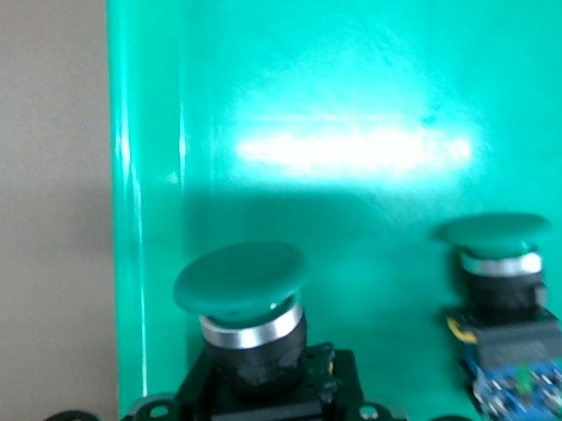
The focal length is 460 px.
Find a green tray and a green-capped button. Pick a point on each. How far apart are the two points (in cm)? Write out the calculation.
Green tray: at (334, 88), depth ≈ 19.7 cm
Green-capped button: at (239, 285), depth ≈ 12.1 cm
Offset in the image plane ≈ 7.7 cm
Depth offset = 19.7 - 12.1 = 7.6 cm
Total distance = √(offset in the image plane² + depth offset²) = √(7.7² + 7.6²) = 10.8 cm
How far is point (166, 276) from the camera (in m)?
0.193
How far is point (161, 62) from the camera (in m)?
0.188
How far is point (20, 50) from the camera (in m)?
0.197
